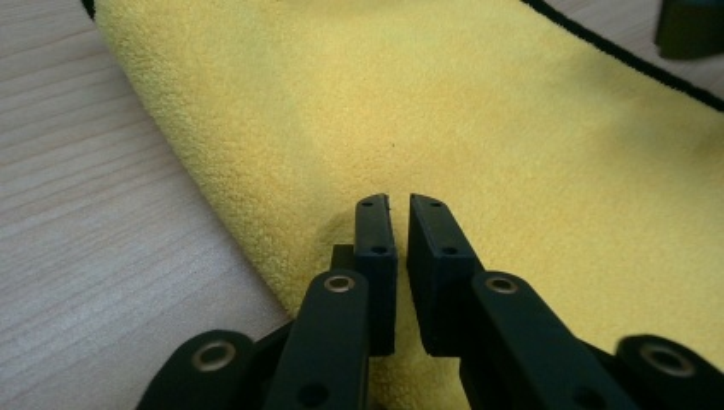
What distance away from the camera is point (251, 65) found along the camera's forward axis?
0.360 feet

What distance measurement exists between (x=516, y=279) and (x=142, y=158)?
4.56 inches

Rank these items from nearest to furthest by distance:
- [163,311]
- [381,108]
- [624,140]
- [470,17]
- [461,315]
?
1. [461,315]
2. [163,311]
3. [381,108]
4. [624,140]
5. [470,17]

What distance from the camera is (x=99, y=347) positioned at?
92 mm

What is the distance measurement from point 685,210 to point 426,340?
12.0cm

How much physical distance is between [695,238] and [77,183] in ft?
0.654

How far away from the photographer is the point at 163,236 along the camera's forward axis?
10.8 cm

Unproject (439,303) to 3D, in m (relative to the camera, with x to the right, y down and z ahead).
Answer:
(0.015, 0.019, 0.073)

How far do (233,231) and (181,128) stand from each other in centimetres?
3.4

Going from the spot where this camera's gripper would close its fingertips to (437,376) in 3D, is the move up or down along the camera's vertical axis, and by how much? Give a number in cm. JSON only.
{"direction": "down", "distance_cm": 3.1}

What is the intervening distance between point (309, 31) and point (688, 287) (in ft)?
0.500

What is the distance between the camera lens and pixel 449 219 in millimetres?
85

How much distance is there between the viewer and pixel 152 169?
11.8 centimetres

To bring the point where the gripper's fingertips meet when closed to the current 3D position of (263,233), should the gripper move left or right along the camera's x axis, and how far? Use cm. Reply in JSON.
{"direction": "left", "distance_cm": 3.3}

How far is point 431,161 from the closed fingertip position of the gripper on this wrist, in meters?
0.025

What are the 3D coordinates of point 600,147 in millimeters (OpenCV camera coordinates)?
(94, -23, 146)

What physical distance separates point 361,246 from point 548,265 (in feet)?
0.203

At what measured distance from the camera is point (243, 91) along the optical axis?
102 mm

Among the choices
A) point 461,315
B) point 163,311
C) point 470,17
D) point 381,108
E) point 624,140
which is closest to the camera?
point 461,315

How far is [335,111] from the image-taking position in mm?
121

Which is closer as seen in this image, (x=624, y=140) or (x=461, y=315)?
(x=461, y=315)

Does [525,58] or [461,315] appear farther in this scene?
[525,58]

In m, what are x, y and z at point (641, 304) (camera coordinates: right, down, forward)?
(0.079, 0.028, 0.104)

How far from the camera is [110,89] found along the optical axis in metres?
0.131

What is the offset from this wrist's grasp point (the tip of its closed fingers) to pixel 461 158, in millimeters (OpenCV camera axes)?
(23, -23, 9)

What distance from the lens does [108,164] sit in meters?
0.116

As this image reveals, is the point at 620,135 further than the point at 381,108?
Yes
